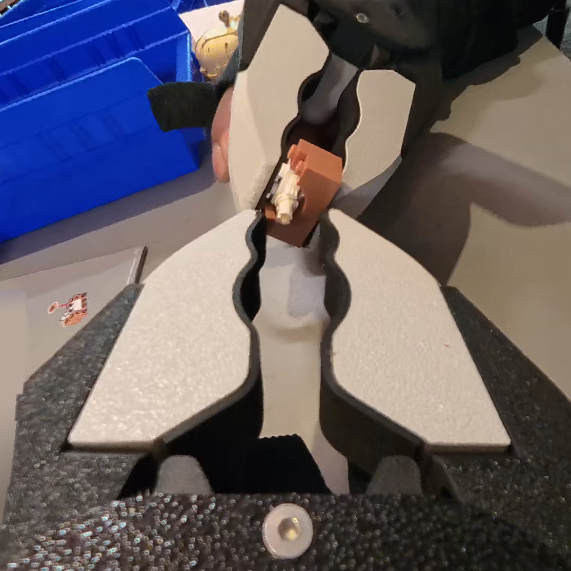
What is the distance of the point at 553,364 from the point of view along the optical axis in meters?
0.173

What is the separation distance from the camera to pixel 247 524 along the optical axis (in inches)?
2.06

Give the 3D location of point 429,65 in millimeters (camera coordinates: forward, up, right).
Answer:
(182, 103, 67)

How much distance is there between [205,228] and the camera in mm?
297

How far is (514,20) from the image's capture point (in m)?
0.302

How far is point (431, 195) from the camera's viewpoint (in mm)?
249

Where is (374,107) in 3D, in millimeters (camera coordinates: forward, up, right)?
(163, 74, 37)

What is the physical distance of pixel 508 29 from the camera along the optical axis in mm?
301

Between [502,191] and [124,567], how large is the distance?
0.820ft

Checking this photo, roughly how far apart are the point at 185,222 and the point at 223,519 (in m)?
0.274

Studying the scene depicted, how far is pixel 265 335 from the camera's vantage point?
225 mm

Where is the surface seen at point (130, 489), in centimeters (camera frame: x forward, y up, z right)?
(6.2, -2.8, -2.2)

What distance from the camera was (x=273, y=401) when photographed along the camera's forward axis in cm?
20.2

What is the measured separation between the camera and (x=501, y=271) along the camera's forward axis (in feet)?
0.672

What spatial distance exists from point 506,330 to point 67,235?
32.8 cm
